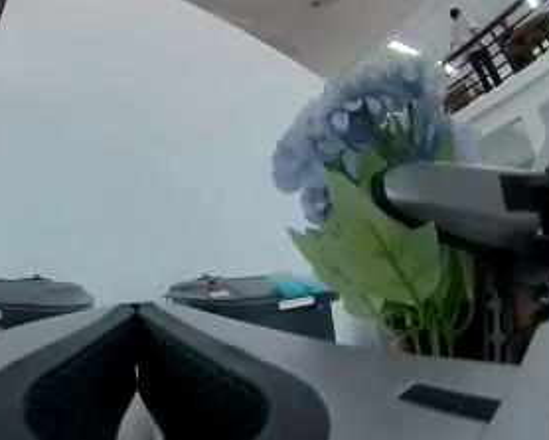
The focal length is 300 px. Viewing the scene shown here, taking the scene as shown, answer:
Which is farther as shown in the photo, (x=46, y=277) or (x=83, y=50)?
(x=83, y=50)

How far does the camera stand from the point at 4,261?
108.7cm

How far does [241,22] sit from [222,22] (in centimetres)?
461.2

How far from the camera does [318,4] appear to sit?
20.140 feet

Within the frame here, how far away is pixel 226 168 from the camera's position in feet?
6.370

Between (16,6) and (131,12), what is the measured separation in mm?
920

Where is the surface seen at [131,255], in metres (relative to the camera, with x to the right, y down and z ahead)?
(-0.739, 0.216, 1.496)

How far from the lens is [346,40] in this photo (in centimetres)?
652.2

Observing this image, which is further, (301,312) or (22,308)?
(301,312)

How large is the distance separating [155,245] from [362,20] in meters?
6.859

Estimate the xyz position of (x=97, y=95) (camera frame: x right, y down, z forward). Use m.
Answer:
(-1.041, -0.766, 1.502)

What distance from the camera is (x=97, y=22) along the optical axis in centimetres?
158.1

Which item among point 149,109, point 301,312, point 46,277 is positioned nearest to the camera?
point 301,312

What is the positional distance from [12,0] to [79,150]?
1.447 m

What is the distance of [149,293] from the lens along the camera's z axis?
1527 millimetres

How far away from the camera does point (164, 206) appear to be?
165.3cm

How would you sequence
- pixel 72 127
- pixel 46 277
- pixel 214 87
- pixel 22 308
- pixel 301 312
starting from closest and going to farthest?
pixel 22 308 < pixel 301 312 < pixel 46 277 < pixel 72 127 < pixel 214 87

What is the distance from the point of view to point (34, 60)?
50.40 inches

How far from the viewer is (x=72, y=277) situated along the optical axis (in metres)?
1.290

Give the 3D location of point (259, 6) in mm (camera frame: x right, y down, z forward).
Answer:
(43, -4515, 5684)

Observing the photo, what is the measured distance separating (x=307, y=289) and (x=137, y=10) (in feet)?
7.426

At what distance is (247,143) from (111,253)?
3.895ft

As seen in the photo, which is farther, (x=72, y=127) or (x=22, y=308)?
(x=72, y=127)
